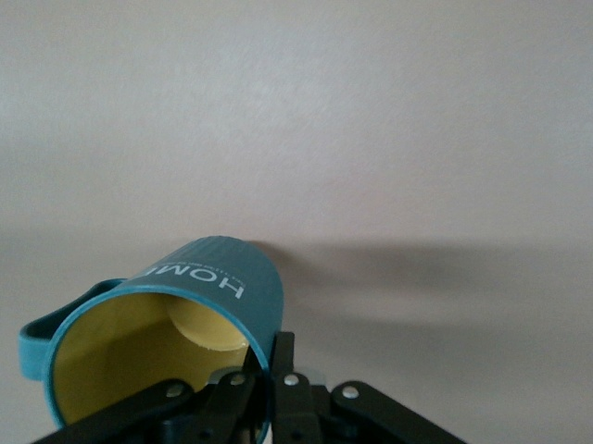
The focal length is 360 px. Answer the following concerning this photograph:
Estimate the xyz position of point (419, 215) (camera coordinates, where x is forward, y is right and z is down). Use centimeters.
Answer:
(23.6, 7.9, -0.5)

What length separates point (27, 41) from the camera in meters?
0.249

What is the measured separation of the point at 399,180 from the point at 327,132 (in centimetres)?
5.7

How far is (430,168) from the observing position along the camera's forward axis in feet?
0.759

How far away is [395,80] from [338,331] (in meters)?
0.173

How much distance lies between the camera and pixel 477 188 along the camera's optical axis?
230 mm

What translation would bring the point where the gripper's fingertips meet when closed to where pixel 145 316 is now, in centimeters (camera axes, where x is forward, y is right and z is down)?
(2.5, -7.0, -1.0)

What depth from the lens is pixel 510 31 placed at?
216mm

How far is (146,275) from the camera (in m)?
0.135

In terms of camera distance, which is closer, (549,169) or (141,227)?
(549,169)

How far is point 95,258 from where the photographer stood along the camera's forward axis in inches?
10.44

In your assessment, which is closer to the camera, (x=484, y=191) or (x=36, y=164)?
(x=484, y=191)

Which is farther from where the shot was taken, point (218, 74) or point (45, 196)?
point (45, 196)

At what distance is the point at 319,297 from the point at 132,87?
0.194m

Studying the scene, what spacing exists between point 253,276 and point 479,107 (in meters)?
0.175

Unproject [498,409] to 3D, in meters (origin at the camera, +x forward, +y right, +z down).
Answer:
(0.247, 0.139, 0.130)

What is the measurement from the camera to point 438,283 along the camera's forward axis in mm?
241

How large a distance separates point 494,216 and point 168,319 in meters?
0.212

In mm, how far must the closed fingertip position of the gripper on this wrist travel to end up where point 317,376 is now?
88

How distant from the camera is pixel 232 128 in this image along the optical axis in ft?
0.794

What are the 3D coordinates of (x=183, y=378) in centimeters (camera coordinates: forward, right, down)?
(19.1, -6.2, 8.3)

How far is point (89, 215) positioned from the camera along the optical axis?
0.262m

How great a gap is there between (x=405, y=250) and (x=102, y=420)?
0.193 meters

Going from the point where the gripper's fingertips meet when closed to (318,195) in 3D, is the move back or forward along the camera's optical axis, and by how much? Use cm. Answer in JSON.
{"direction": "forward", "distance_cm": 7.8}

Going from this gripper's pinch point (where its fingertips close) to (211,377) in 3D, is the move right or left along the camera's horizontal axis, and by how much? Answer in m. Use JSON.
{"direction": "left", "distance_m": 0.022}
